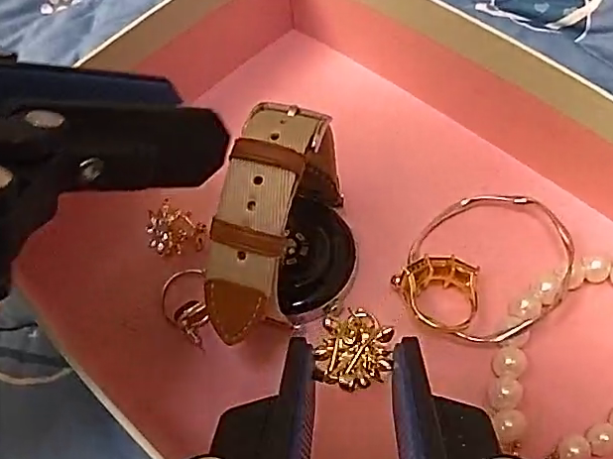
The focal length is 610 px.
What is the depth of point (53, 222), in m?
0.199
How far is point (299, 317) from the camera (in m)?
0.175
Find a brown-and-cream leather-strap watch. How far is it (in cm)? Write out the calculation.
Pixel: (282, 155)
Edges: (241, 339), (304, 109)
Size in the image = √((304 − 241)² + (339 − 109)²) = 238 px
Actual size ≈ 5.8 cm
Depth = focal length × actual size / size in the image = 610 × 5.8 / 238 = 14.9 cm
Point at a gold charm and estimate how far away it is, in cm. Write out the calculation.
Pixel: (353, 352)
Edges: (342, 387), (368, 313)
Size in the image = √((368 − 342)² + (387 − 313)²) = 78 px
Actual size ≈ 1.8 cm
Depth = focal length × actual size / size in the image = 610 × 1.8 / 78 = 14.1 cm
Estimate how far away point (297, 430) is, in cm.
9.2
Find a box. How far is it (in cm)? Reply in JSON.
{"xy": [441, 105], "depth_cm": 22.0}
